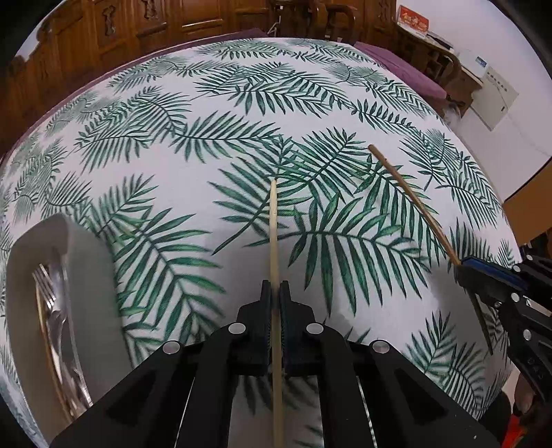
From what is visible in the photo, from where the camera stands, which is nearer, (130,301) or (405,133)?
(130,301)

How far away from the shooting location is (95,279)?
99 millimetres

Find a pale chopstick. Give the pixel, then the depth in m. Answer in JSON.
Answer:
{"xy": [274, 221], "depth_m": 0.152}

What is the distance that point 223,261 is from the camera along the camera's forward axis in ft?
0.459

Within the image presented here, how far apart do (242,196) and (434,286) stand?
17.9cm

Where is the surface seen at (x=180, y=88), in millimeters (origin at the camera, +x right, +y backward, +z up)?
(-137, -229, 211)

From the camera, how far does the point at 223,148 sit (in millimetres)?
180

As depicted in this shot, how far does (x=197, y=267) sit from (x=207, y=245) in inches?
0.67

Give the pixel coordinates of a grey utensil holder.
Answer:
(88, 272)

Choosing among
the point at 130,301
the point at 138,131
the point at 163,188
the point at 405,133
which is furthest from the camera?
the point at 405,133

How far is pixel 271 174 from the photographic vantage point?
0.562 feet

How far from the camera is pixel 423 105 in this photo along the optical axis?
0.274 m

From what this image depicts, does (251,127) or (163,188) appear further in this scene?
(251,127)

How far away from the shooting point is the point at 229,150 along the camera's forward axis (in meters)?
0.179

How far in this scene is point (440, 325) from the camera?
0.127 metres

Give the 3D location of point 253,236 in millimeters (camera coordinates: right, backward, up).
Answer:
(-16, -149, -1)

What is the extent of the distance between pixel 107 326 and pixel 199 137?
184 millimetres

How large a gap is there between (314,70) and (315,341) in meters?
0.371

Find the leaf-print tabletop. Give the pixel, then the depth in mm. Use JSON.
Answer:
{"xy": [214, 103], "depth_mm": 211}

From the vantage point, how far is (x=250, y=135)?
0.189m
